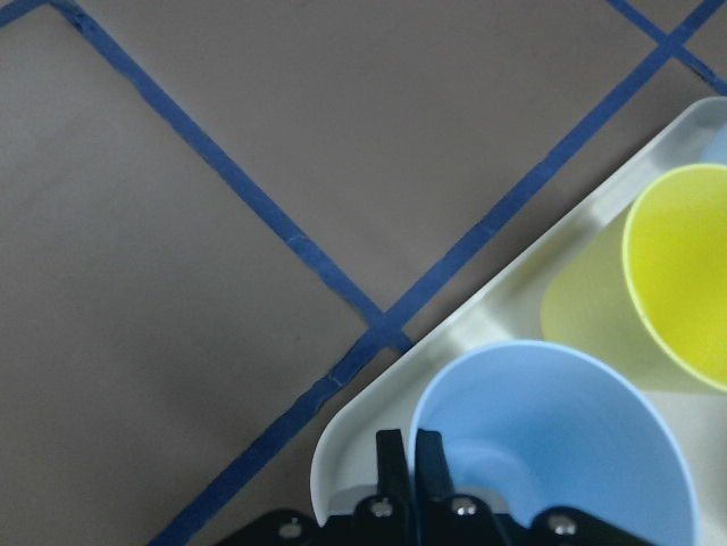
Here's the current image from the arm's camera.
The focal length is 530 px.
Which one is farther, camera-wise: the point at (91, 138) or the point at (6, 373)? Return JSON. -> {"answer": "point at (91, 138)"}
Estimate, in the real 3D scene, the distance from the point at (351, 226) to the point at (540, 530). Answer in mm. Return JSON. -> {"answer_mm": 167}
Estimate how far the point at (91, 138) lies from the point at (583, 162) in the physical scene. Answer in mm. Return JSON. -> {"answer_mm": 244}
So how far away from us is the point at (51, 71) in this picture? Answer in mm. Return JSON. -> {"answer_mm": 253}
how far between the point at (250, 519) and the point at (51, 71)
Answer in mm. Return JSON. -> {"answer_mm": 226}
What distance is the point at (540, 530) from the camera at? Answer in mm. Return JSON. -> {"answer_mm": 105}
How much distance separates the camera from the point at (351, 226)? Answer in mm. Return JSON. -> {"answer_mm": 249}
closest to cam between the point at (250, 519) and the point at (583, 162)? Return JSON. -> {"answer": "point at (250, 519)"}
